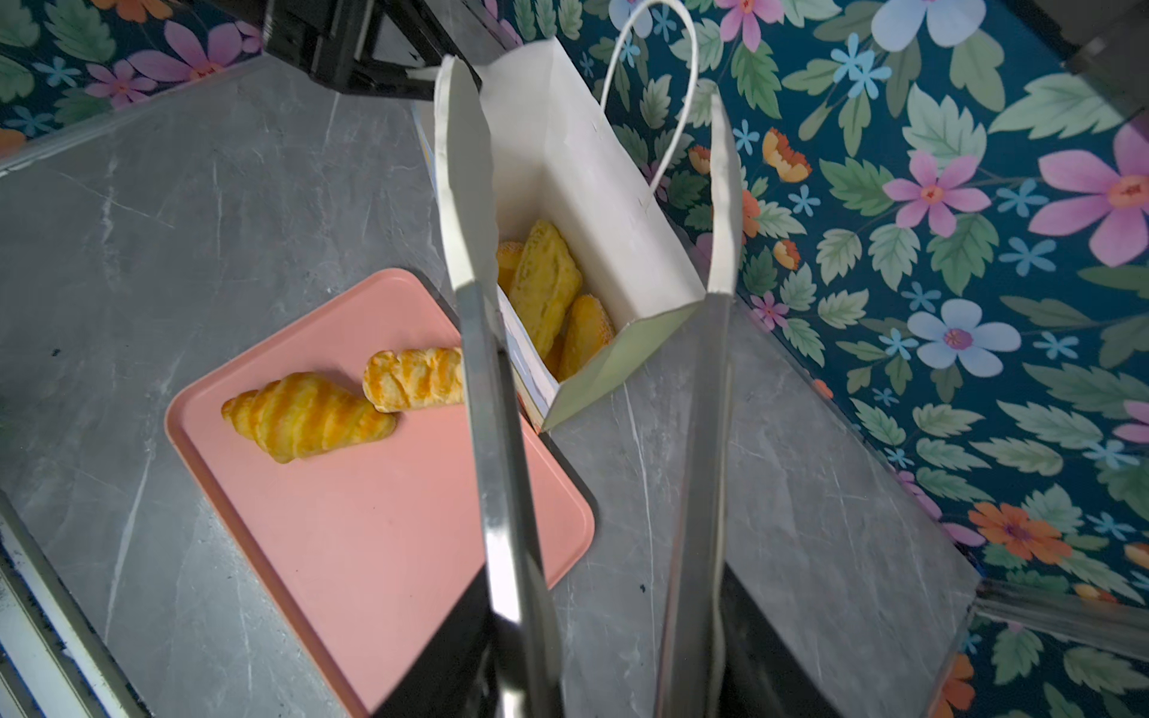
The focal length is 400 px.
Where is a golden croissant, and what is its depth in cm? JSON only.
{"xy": [301, 417], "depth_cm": 38.1}
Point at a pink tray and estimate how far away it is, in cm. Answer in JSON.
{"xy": [353, 527], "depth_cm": 40.4}
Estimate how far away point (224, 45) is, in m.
0.549
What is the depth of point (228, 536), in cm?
38.3
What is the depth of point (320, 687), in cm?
36.6
